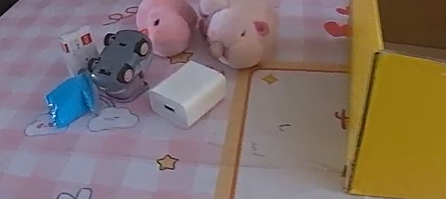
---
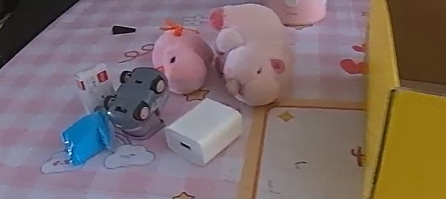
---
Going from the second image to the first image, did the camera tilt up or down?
down
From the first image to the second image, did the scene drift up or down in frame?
down
